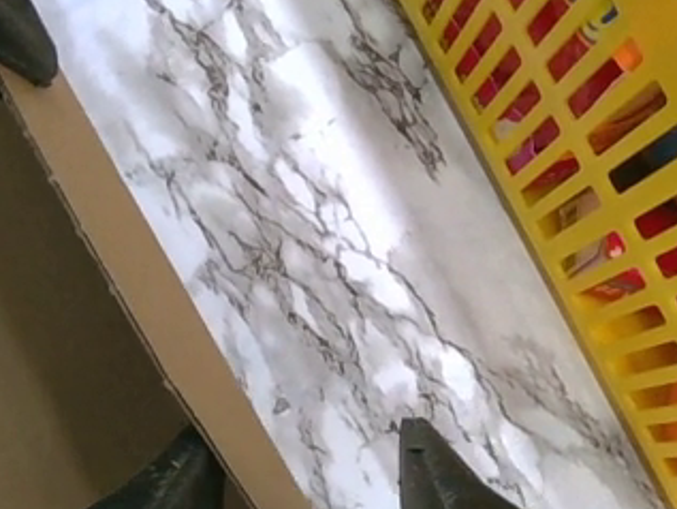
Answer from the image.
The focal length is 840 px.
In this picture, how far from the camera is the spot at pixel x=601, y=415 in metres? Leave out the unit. 0.336
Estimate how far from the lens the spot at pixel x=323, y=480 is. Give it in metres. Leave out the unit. 0.290
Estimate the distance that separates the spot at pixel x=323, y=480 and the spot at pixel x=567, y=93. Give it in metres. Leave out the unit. 0.157
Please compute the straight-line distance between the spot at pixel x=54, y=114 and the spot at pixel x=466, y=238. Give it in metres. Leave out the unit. 0.214
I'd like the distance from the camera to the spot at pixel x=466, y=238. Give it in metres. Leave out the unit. 0.346
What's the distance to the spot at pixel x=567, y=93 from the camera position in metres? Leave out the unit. 0.289
